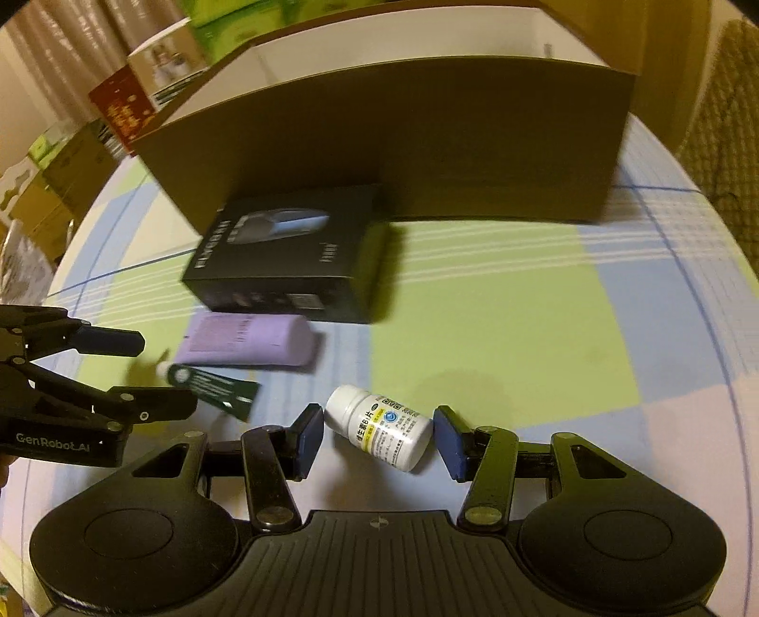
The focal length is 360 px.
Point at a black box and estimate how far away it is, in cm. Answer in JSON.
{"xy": [290, 257], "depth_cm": 19.2}
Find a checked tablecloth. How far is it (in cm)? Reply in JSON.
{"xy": [498, 309], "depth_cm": 19.8}
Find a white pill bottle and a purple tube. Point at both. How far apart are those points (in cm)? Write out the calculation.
White pill bottle: at (382, 427), depth ≈ 13.2 cm
Purple tube: at (247, 340), depth ≈ 19.0 cm
Offset in the image plane ≈ 8.2 cm
Depth offset = 19.0 − 13.2 = 5.8 cm
Distance = √(offset in the image plane² + depth offset²) = √(8.2² + 5.8²) = 10.0 cm
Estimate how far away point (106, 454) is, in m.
0.114
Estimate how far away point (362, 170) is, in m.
0.210
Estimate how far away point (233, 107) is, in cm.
17.0
